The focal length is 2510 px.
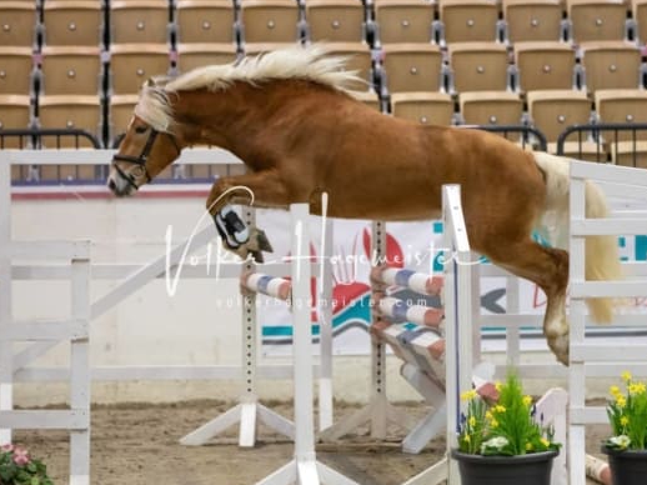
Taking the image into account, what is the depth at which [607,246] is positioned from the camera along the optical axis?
40.5 feet

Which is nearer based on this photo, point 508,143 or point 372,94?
point 508,143

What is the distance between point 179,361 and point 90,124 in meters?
2.51

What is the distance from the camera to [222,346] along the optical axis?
1617cm

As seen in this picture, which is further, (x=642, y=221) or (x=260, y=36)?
(x=260, y=36)

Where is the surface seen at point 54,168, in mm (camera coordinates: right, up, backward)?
(-1932, 534, -18003)

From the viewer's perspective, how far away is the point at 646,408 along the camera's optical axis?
921cm

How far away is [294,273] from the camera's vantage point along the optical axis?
9966 millimetres

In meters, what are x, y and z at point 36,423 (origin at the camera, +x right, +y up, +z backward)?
(-1.03, -0.65, -9.05)

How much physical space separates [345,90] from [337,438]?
6.49ft

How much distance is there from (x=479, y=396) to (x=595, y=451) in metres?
3.44

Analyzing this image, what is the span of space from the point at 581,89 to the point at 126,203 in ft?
16.0

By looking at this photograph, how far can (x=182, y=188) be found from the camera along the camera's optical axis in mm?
16237

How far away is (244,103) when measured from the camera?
41.2 feet

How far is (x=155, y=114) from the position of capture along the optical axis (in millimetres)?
12333

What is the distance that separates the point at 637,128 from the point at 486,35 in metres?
4.61

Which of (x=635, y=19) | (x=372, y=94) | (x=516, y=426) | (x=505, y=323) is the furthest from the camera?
(x=635, y=19)

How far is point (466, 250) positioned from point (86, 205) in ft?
22.5

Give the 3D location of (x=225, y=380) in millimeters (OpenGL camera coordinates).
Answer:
(-639, -900, -16344)

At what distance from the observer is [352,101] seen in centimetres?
1265

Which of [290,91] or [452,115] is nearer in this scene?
[290,91]

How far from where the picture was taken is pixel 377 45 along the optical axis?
19.8m

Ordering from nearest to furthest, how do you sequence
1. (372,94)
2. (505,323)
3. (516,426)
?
1. (516,426)
2. (505,323)
3. (372,94)
